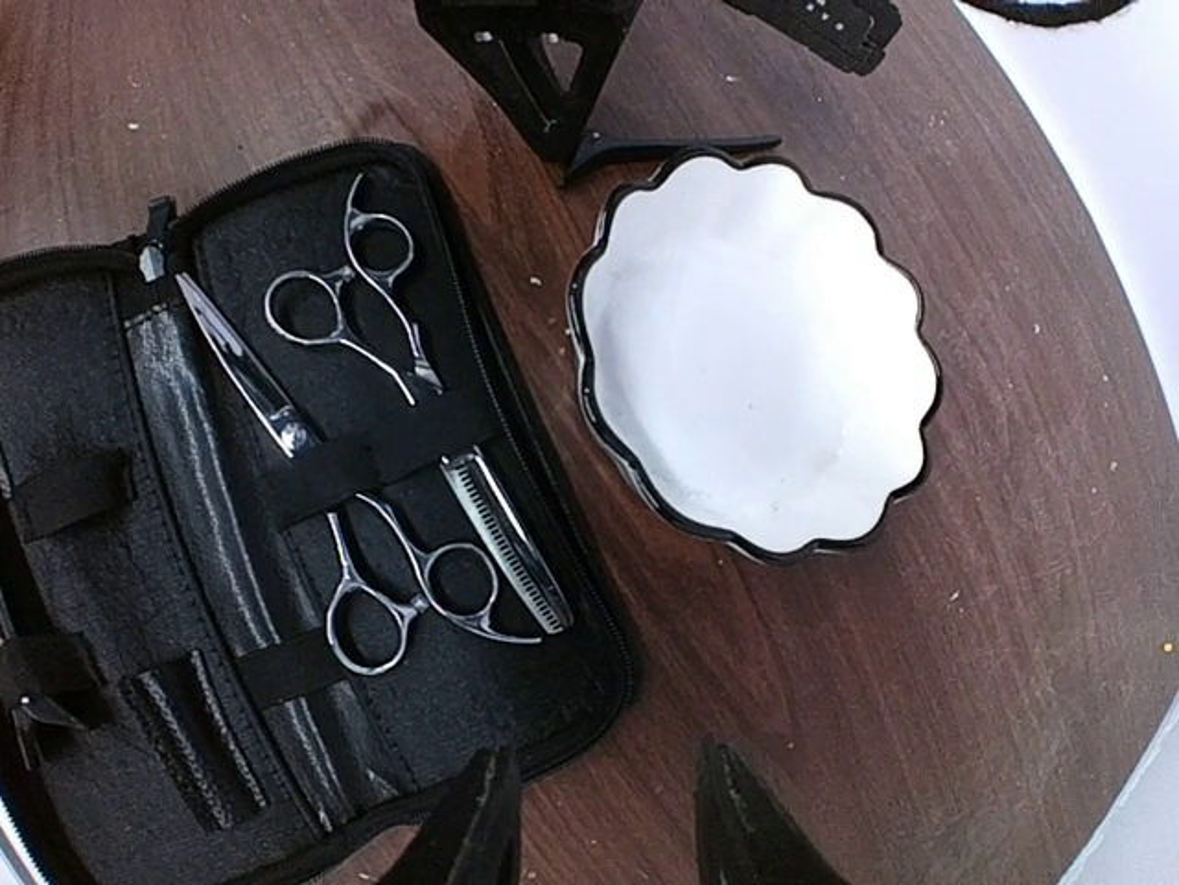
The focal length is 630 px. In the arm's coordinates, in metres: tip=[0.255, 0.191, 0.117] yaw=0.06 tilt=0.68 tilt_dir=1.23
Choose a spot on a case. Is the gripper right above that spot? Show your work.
Case: pixel (190, 736)
Going straight down, the gripper lands at: (514, 675)
Gap right in the image ~ -0.100 m
Gap up in the image ~ -0.019 m
Image right, in the arm's axes = (cos(yaw), sin(yaw)) = (cos(0.06), sin(0.06)) = (0.998, 0.060)
Image up, in the arm's axes = (-sin(yaw), cos(yaw)) = (-0.060, 0.998)
Move = gap right * image right + gap up * image up = -0.100 * (0.998, 0.060) + (-0.019) * (-0.060, 0.998) = (-0.099, -0.025) m
Goal = tip + move = (0.255, 0.191) + (-0.099, -0.025) = (0.156, 0.166) m
Distance to move = sqrt((-0.099)**2 + (-0.025)**2) = 0.102 m
Lined up (within 0.02 m)? 0.102 >= 0.02, so no
